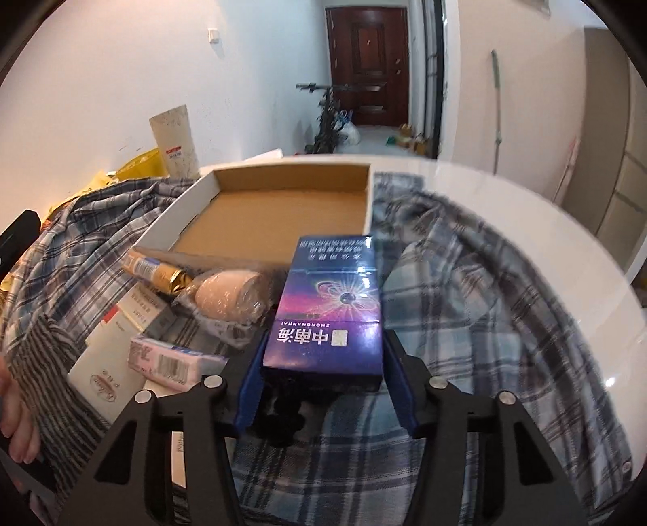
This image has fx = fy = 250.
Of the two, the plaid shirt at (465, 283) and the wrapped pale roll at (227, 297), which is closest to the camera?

The wrapped pale roll

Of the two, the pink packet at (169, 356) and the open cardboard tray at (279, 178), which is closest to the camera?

The pink packet

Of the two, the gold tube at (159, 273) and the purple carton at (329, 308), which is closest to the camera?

The purple carton

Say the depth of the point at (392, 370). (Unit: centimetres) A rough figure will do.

9 cm

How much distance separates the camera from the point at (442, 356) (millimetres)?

146 mm

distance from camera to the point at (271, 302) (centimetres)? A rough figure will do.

16 cm

